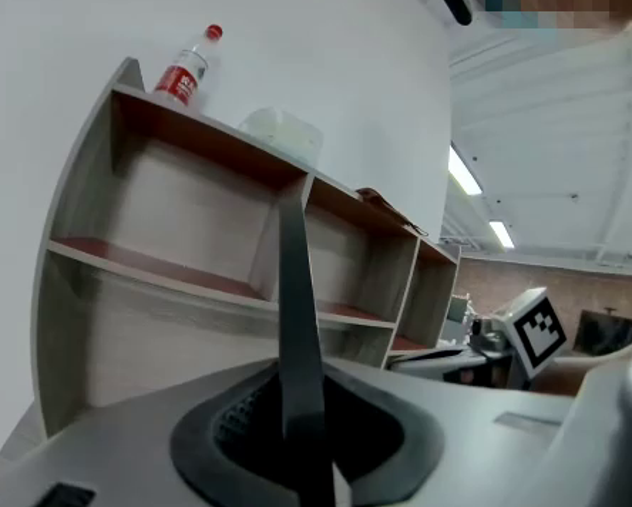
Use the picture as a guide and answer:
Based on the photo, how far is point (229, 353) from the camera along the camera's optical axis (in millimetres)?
400

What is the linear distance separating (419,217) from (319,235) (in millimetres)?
418

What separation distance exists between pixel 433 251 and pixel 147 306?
0.67 metres

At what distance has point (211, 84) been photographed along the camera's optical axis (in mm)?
332

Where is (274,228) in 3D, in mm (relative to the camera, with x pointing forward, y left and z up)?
(370, 73, 44)

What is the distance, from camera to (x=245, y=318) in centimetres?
41.3

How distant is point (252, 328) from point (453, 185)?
3369 millimetres

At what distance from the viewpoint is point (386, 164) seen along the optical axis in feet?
1.97

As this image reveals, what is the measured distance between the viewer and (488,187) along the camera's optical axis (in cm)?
253.8

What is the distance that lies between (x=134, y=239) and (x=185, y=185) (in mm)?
132

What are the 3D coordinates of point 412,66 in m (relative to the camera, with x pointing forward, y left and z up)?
(0.678, -0.407, 0.751)

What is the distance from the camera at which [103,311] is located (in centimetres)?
26.4

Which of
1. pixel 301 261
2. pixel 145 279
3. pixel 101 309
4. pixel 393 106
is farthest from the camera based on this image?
pixel 393 106

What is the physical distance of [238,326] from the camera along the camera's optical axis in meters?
0.41

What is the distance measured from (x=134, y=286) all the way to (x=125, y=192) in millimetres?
163

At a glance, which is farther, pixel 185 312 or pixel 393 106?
pixel 393 106

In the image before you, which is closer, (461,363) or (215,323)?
(461,363)

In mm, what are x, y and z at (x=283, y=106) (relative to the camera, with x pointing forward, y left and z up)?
(418, 65, 329)

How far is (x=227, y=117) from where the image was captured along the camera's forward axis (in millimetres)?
358

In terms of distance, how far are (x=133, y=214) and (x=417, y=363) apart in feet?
1.52

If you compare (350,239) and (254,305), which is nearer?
(254,305)

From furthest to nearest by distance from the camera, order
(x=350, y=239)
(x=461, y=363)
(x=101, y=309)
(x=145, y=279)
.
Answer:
1. (x=350, y=239)
2. (x=101, y=309)
3. (x=145, y=279)
4. (x=461, y=363)

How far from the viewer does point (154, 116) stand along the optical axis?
21.8 centimetres
